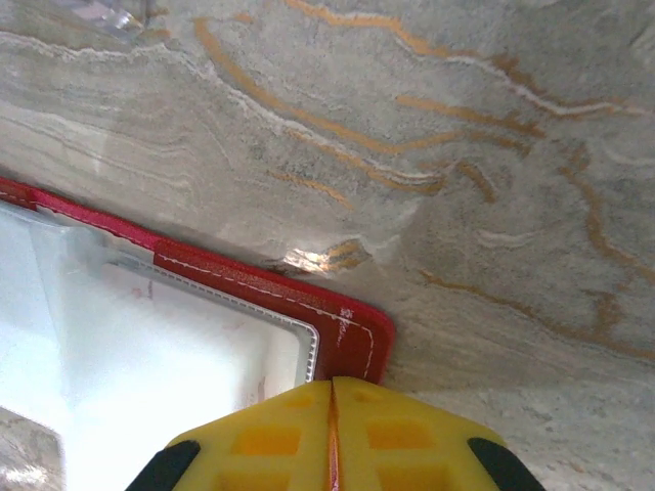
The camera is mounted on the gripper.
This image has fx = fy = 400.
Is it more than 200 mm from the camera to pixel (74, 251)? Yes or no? no
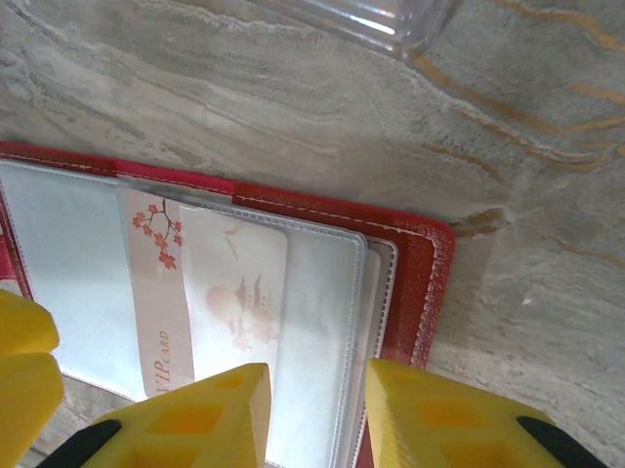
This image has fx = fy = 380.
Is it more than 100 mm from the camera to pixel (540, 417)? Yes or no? no
